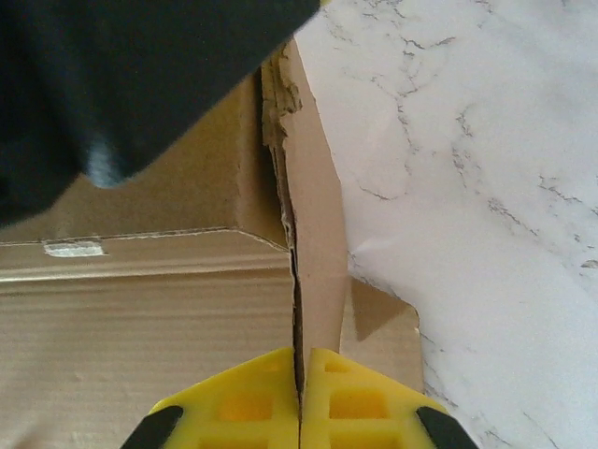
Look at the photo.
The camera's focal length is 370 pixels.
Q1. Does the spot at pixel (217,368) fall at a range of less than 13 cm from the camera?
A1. No

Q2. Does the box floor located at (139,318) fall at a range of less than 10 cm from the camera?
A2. No

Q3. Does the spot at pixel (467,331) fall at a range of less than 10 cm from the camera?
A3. No

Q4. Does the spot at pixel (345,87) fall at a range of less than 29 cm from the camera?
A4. Yes

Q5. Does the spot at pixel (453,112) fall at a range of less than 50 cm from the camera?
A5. Yes

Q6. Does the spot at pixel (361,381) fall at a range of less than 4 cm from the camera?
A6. No

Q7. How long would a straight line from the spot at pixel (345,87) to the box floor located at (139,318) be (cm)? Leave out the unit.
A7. 19

